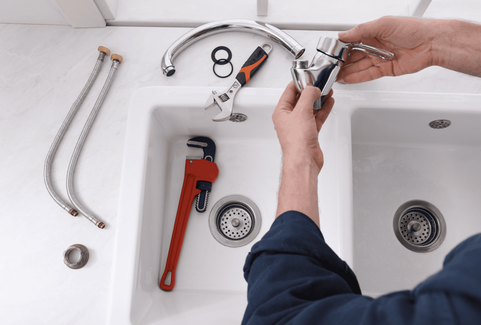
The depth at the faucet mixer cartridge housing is 58.2 cm.
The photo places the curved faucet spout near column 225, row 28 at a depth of 74.3 cm.
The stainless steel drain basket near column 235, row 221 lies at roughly 74.5 cm from the camera.
